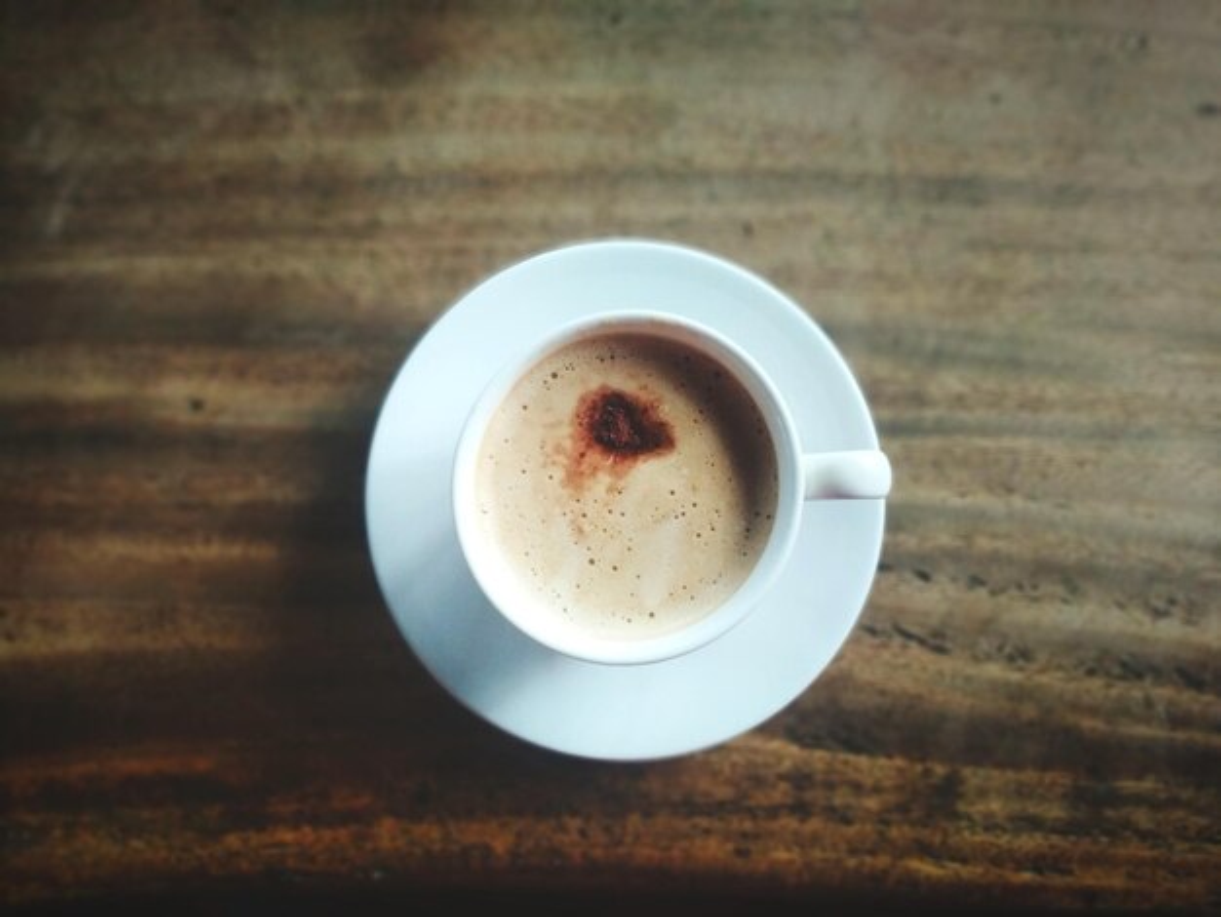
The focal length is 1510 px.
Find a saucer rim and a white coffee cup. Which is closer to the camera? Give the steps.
Saucer rim: at (486, 377), depth ≈ 43.2 cm
White coffee cup: at (773, 553), depth ≈ 39.2 cm
Compare the depths: 39.2 < 43.2
Closer to the camera: white coffee cup
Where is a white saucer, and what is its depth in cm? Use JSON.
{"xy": [545, 674], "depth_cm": 42.7}
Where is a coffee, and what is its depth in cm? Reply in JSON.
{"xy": [629, 484], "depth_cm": 41.6}
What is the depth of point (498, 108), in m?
0.479
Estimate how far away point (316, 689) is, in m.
0.470
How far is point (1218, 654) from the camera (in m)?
0.473
